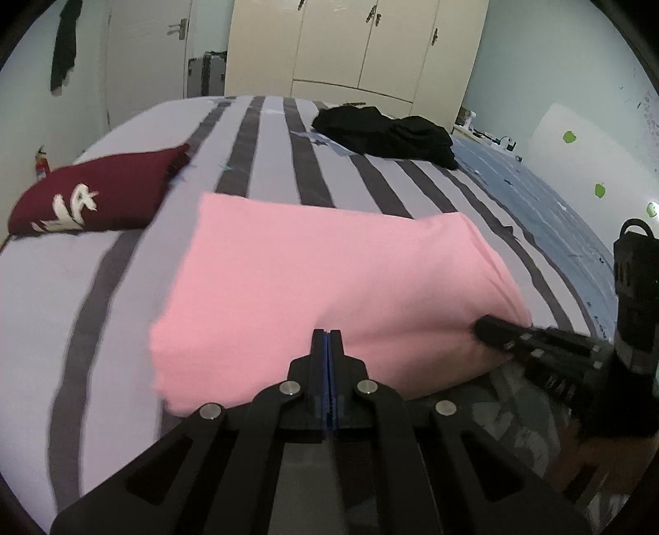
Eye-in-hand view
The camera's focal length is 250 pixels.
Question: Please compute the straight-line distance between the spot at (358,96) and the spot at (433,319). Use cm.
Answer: 155.5

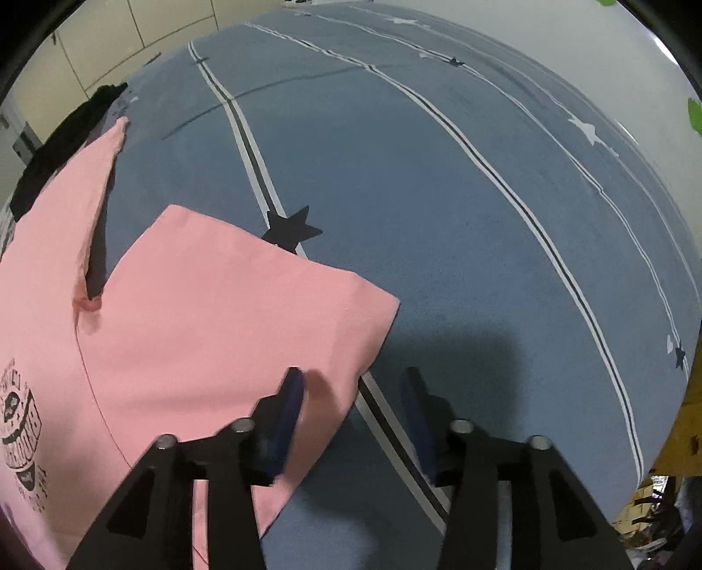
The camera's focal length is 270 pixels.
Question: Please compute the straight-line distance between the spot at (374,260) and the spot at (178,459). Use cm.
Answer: 14.8

